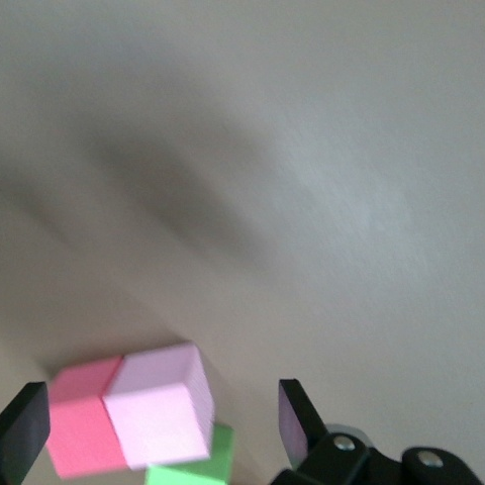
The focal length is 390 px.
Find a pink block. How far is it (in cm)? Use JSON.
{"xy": [158, 399], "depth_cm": 27.1}
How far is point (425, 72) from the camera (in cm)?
25.2
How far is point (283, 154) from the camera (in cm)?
27.6
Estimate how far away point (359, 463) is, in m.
0.10
